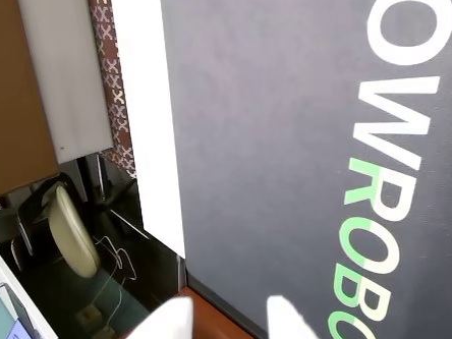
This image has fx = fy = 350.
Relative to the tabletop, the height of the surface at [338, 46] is 0 millimetres.
